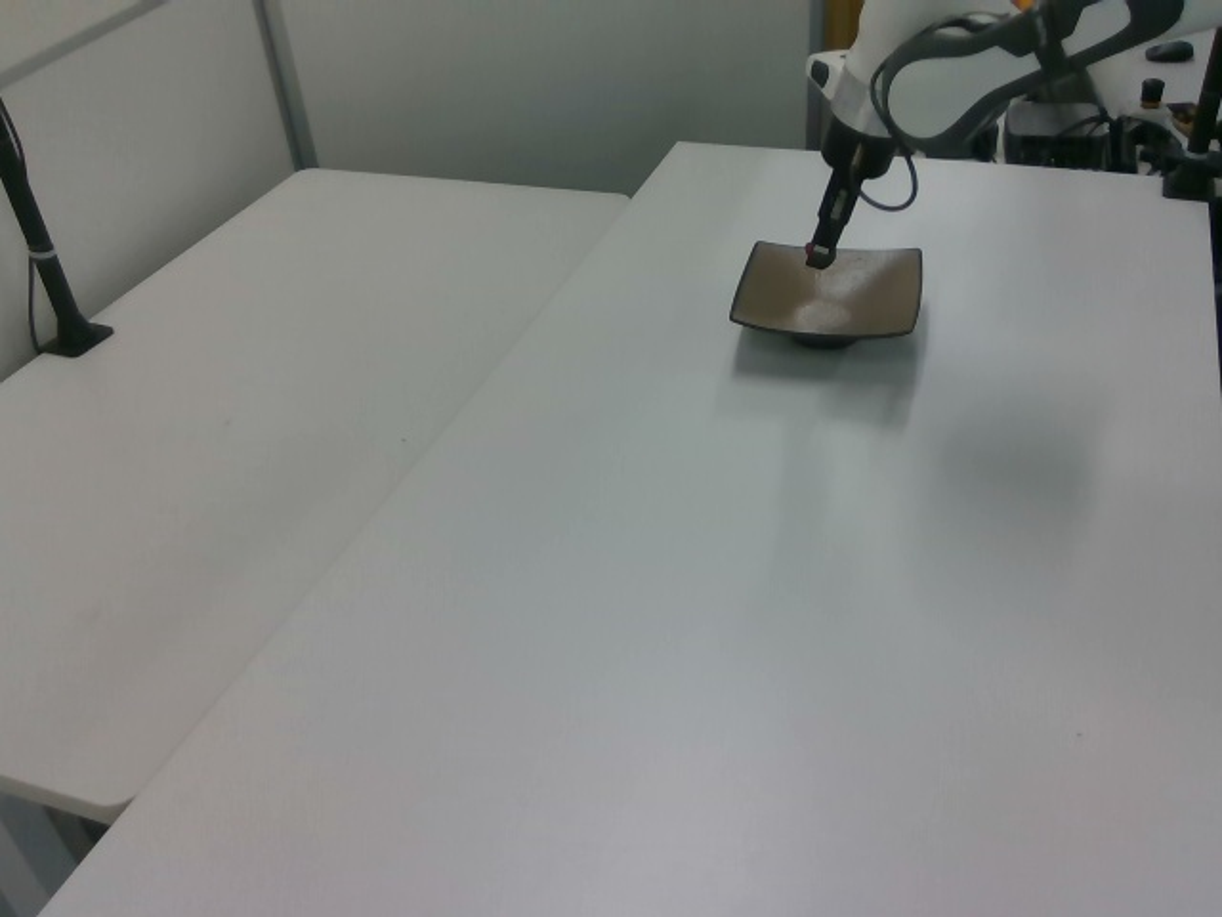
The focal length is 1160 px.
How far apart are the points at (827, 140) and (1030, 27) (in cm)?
29.4
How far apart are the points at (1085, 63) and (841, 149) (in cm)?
29.9
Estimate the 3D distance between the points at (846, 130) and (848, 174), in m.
0.045
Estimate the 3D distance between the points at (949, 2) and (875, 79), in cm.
9.6
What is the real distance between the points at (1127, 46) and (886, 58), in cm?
24.8
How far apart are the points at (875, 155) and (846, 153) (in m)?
0.029
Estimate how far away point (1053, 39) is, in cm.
94.0
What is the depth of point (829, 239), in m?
1.264
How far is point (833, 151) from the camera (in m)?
1.210
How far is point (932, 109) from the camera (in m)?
1.012
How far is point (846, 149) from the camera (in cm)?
119.5
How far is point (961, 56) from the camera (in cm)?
98.7
